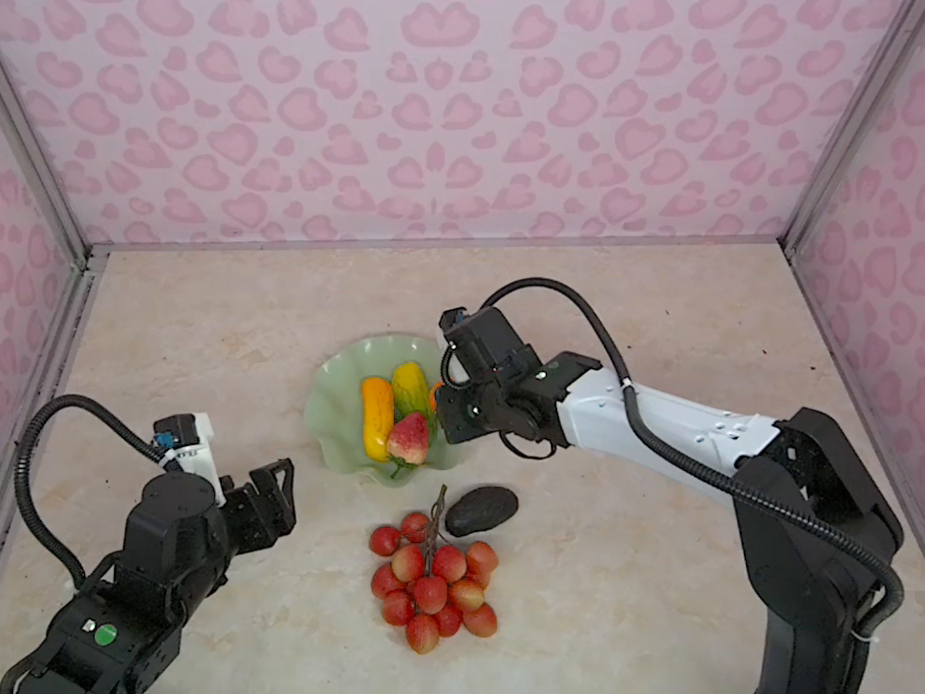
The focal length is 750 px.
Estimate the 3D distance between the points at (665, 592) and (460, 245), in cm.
60.9
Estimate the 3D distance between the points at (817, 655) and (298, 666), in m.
0.520
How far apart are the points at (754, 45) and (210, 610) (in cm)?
99.5
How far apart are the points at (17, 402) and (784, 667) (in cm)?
101.6
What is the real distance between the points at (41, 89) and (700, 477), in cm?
98.9
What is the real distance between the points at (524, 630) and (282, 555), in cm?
29.6
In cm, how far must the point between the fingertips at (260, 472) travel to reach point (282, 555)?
16.6
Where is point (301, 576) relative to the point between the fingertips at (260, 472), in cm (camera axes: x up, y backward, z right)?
-14.3, -9.3, 3.2
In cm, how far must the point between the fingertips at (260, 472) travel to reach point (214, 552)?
18.5
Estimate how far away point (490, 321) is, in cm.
73.4
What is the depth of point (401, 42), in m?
1.004
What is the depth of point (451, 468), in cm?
92.8
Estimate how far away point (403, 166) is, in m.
1.156
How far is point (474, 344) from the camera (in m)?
0.744
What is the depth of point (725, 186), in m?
1.196
